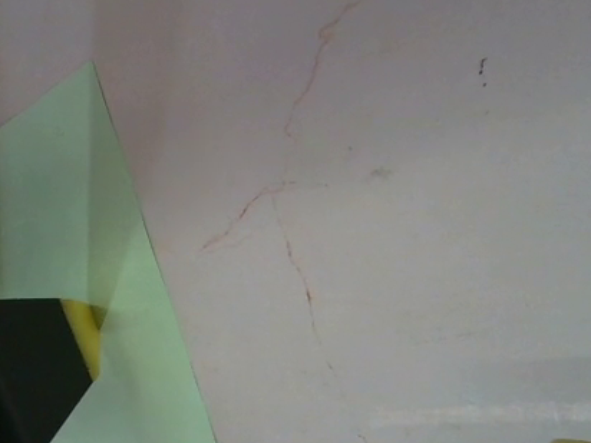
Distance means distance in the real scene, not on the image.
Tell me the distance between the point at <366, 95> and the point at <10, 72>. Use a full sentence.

Between the point at <366, 95> and the point at <10, 72>, the distance is 17.1 centimetres.

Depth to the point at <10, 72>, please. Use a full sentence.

The point at <10, 72> lies at roughly 24.1 centimetres from the camera.

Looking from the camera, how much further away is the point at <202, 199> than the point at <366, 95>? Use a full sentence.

The point at <202, 199> is farther from the camera than the point at <366, 95> by 4.0 centimetres.

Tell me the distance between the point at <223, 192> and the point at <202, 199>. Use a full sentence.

A string stretched from the point at <223, 192> to the point at <202, 199> would measure 1.0 centimetres.

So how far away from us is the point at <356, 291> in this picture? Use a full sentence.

The point at <356, 291> appears at a camera distance of 16.5 centimetres.

